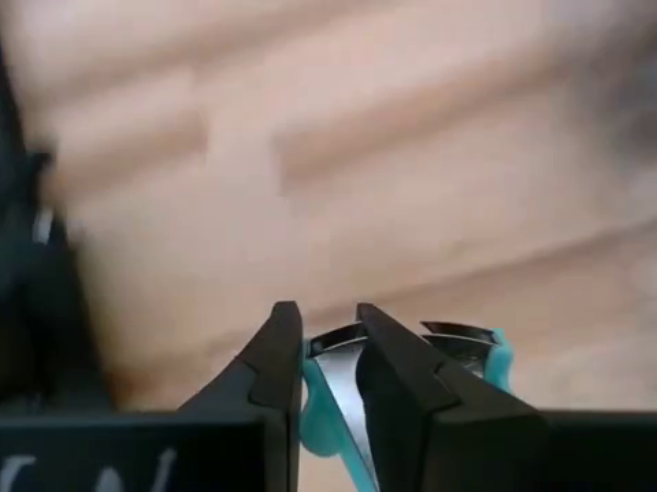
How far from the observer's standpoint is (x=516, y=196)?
0.700 feet

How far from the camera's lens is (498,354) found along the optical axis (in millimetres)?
104

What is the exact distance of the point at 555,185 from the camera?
212 mm

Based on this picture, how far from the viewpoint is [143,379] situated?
0.227 m

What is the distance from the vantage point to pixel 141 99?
0.231 metres

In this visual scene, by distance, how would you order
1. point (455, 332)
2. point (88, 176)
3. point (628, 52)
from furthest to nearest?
1. point (88, 176)
2. point (628, 52)
3. point (455, 332)

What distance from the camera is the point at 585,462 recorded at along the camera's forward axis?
3.8 cm

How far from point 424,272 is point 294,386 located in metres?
0.158

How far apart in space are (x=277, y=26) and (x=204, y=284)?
13.8 centimetres

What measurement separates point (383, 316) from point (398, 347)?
0.018m

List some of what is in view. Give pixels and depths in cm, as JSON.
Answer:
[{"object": "teal-handled metal staple remover", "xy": [319, 397], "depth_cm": 9.5}]

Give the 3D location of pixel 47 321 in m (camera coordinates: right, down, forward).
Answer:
(-0.140, 0.038, 0.207)

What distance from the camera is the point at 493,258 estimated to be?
21.4 cm

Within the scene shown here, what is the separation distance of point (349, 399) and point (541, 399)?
0.153 m

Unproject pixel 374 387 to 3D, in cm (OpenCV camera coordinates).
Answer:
(0.8, 2.7, 8.4)

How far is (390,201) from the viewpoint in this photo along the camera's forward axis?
8.60 inches

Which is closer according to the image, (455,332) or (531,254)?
(455,332)

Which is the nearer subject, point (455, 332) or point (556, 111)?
point (455, 332)
